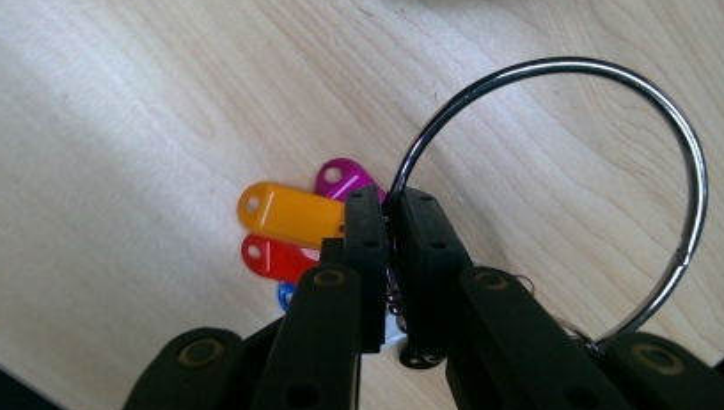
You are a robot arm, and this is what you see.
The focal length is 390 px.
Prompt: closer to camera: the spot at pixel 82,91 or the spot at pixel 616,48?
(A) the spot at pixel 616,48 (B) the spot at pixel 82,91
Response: (B)

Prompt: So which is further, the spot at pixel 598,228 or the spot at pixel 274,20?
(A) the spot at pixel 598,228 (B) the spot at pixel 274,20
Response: (A)

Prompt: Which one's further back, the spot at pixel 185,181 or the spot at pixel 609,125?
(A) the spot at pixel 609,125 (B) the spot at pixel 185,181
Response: (A)

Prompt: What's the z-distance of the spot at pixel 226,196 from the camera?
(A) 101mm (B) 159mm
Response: (B)

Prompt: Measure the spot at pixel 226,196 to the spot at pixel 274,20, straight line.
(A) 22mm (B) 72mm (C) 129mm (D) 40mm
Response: (B)

